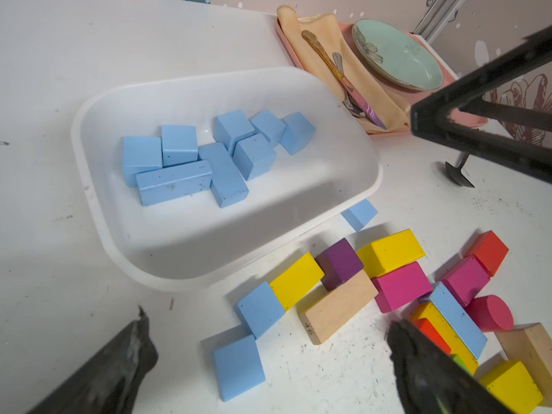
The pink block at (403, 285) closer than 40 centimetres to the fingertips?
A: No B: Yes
B: Yes
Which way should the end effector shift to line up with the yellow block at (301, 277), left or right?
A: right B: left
A: right
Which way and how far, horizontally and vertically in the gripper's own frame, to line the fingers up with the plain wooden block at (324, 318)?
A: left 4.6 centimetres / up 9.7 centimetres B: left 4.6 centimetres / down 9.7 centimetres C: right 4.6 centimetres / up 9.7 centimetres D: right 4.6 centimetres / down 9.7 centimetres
D: right 4.6 centimetres / down 9.7 centimetres
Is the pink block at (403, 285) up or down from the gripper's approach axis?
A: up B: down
B: down
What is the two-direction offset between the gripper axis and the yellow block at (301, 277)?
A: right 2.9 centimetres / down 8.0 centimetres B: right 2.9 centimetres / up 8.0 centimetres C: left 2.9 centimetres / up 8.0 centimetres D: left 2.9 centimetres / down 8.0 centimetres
A: right 2.9 centimetres / down 8.0 centimetres
